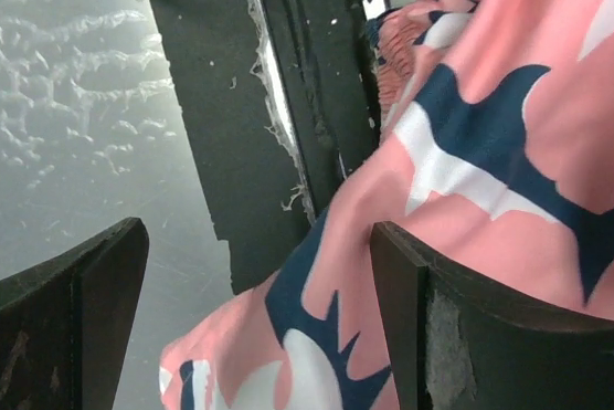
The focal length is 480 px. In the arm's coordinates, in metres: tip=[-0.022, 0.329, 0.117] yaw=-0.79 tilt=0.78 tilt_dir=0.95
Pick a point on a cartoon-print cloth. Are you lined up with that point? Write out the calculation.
Cartoon-print cloth: at (552, 163)
Going straight down, the gripper lands at: (301, 187)
Offset right in the image ≈ 0.095 m
Offset up in the image ≈ 0.020 m
Image right, in the arm's axes = (cos(yaw), sin(yaw)) = (cos(-0.79), sin(-0.79)) = (0.704, -0.710)
Image up, in the arm's axes = (-sin(yaw), cos(yaw)) = (0.710, 0.704)
Move = offset right * image right + offset up * image up = 0.095 * (0.704, -0.710) + 0.020 * (0.710, 0.704) = (0.081, -0.053) m
New position = tip + move = (-0.022, 0.329) + (0.081, -0.053) = (0.059, 0.276) m
Length of the move = sqrt(0.081^2 + (-0.053)^2) = 0.097 m
Lined up (within 0.02 m)? 0.097 >= 0.02, so no
